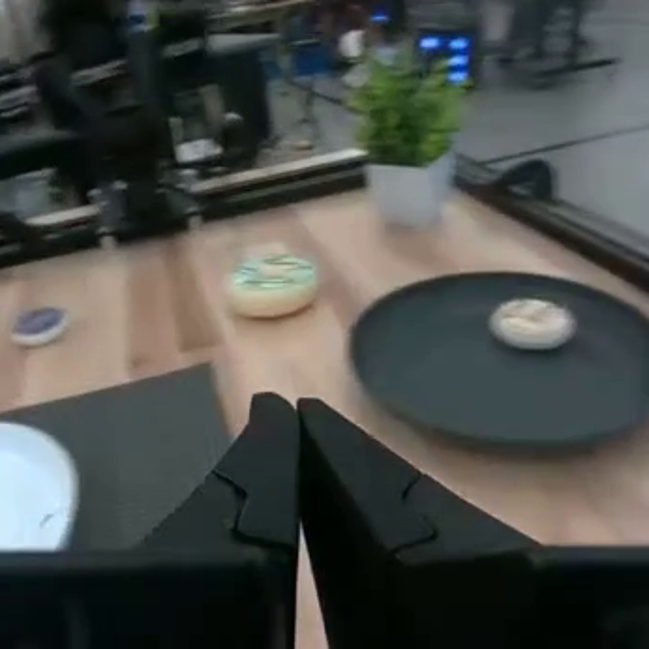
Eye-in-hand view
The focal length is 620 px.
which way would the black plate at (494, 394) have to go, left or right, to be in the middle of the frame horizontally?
left
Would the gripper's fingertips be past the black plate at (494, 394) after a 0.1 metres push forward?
No
